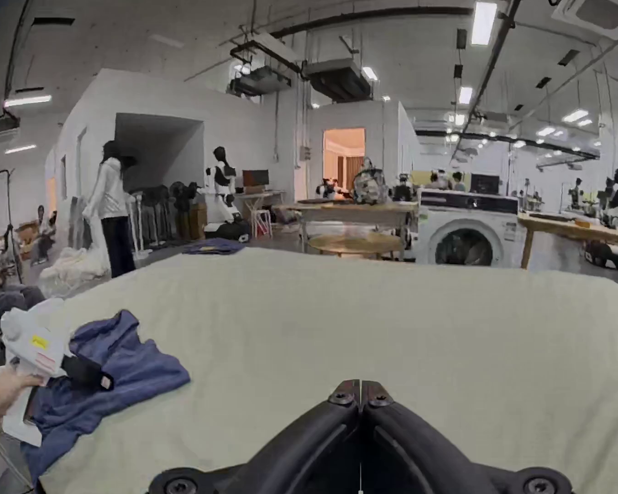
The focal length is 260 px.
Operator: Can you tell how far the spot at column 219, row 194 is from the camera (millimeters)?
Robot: Somewhere near 3997 millimeters.
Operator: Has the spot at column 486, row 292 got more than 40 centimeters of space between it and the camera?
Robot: yes
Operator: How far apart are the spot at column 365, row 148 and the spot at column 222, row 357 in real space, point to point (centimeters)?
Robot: Straight line: 653.5 centimeters.
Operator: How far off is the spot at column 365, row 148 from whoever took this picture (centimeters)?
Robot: 619.1 centimeters or so.
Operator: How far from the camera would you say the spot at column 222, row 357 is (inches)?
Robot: About 18.1 inches from the camera.
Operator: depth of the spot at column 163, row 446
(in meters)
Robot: It's about 0.257 meters away.
